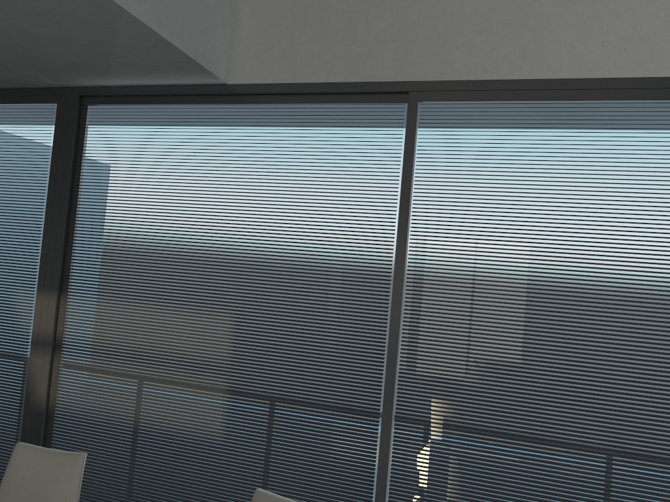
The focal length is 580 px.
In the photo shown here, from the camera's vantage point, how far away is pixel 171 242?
3.14 meters

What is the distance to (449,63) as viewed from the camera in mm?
2734

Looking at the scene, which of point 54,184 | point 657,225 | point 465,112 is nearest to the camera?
point 657,225

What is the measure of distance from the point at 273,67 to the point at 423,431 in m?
1.95

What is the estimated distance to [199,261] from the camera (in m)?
3.08

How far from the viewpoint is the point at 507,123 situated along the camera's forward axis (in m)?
2.63

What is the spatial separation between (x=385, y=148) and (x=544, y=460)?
1581mm

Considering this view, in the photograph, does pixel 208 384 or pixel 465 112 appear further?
pixel 208 384

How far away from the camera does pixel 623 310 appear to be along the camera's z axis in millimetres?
2441

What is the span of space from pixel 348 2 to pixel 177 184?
4.26ft

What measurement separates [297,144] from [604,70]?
1.44 metres

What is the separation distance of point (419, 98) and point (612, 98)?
84 cm

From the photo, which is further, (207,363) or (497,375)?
(207,363)

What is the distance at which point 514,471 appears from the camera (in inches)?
99.7

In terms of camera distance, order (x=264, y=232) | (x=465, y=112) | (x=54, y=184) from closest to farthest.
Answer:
(x=465, y=112), (x=264, y=232), (x=54, y=184)

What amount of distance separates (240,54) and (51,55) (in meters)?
0.93

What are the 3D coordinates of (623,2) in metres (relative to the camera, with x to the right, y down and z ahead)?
(1.26, -1.08, 2.53)

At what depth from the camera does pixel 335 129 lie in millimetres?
2883

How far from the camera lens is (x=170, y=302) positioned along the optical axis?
309 centimetres

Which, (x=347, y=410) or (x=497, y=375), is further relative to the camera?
(x=347, y=410)

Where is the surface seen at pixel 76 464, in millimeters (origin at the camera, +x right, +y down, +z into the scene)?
(-992, 821, 2231)

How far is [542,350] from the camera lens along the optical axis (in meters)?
2.52

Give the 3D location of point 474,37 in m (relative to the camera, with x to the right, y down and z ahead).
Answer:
(0.65, -1.00, 2.71)
